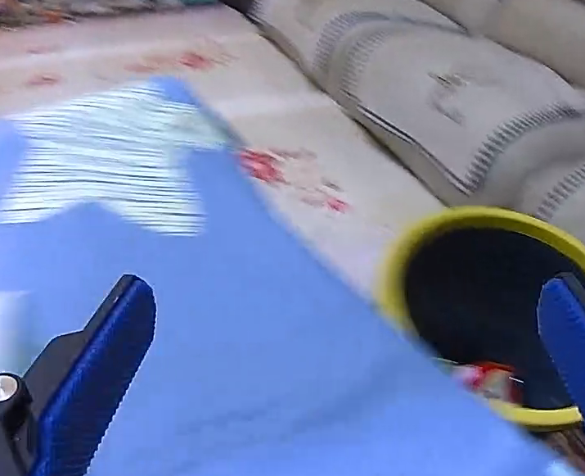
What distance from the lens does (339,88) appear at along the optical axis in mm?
1501

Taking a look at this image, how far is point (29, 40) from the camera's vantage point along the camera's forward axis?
6.049 feet

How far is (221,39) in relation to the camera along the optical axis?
76.21 inches

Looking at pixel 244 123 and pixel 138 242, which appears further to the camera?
pixel 244 123

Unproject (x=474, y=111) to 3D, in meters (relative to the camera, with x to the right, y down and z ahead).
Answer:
(0.414, -0.281, 1.075)

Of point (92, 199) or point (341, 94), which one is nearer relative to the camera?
point (92, 199)

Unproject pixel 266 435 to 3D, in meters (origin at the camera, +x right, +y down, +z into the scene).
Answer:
(-0.014, 0.098, 0.237)

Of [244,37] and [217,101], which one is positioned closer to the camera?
[217,101]

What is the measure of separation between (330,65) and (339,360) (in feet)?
4.549

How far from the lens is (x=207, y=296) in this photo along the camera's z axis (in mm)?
300

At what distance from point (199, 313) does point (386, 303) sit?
142mm

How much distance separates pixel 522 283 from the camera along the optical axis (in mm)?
476

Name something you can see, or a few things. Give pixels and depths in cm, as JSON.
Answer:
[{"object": "bin", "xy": [497, 313], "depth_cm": 50.6}]

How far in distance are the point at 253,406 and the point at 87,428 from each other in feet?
0.575

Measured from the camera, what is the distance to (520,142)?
3.256 ft

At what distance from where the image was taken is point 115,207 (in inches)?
13.54

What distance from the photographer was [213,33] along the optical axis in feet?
6.554

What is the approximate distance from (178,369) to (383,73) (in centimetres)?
120.5
